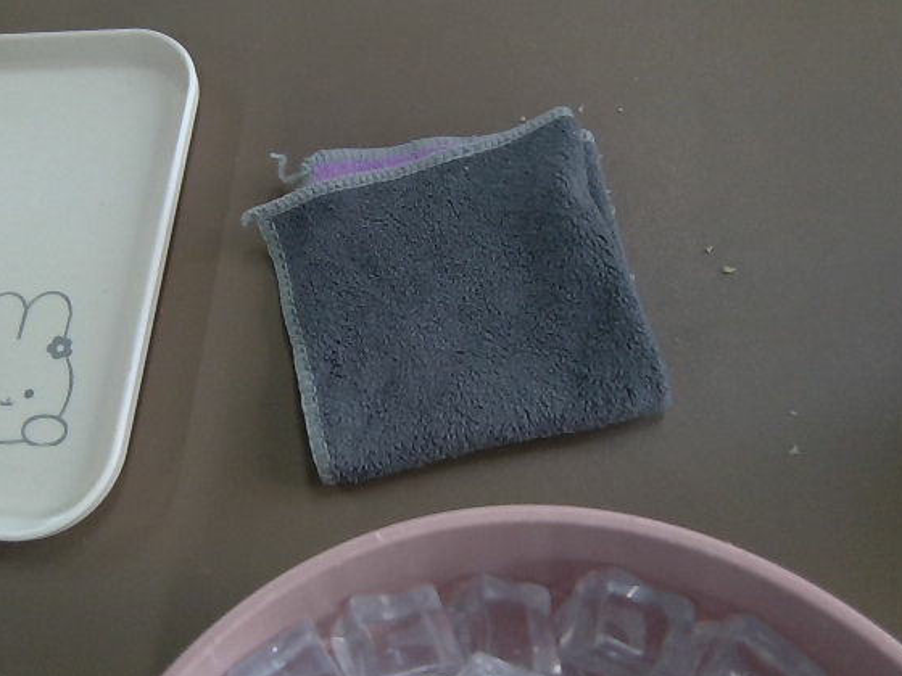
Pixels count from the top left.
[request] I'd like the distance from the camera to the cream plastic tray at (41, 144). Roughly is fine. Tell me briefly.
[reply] Looks like 327 mm.
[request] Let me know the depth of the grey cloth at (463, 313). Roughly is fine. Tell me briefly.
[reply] 267 mm or so.
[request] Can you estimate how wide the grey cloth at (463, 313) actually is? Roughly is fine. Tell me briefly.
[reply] Roughly 121 mm.
